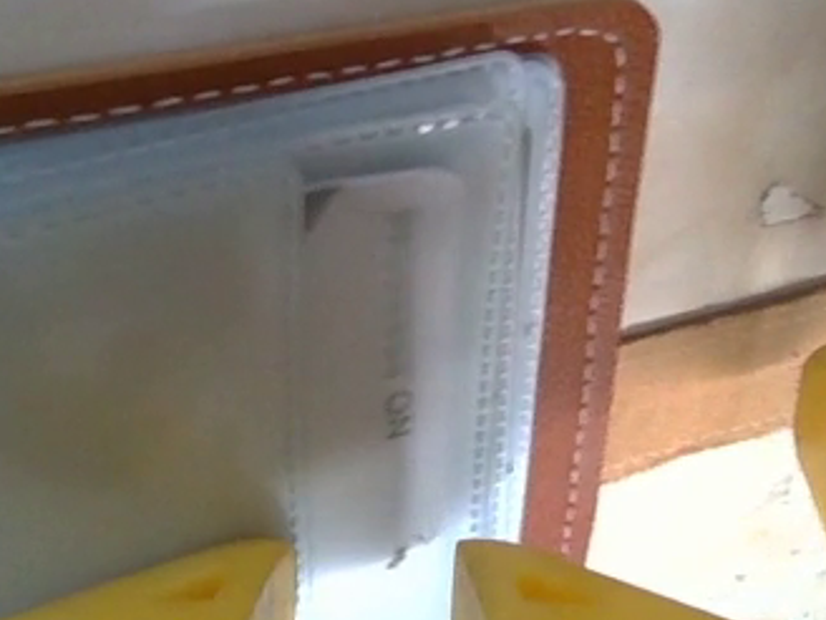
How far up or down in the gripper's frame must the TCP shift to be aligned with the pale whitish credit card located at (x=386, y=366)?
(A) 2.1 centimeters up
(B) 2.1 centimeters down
A
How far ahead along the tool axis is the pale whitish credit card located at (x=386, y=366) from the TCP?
0.6 centimeters
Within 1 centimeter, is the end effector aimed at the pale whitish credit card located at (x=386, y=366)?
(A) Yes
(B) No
B
